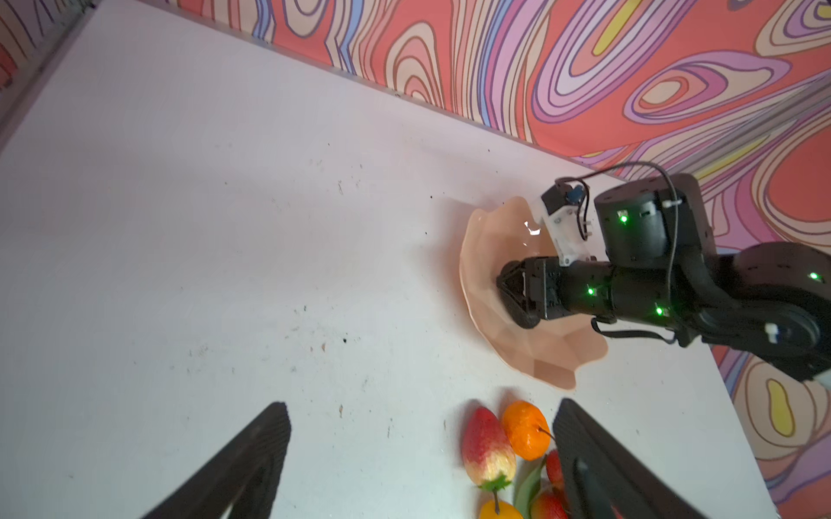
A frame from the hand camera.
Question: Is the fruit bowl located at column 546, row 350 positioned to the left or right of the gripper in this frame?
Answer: right

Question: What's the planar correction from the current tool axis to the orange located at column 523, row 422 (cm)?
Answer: 12.6 cm right, 22.7 cm down

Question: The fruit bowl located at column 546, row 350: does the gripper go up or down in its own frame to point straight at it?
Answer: down

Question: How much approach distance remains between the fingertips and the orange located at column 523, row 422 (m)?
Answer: 0.158 m

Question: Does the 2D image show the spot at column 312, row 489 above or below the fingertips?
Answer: below

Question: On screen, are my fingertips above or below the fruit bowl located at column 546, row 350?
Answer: below

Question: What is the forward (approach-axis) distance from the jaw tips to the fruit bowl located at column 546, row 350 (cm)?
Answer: 24.4 cm

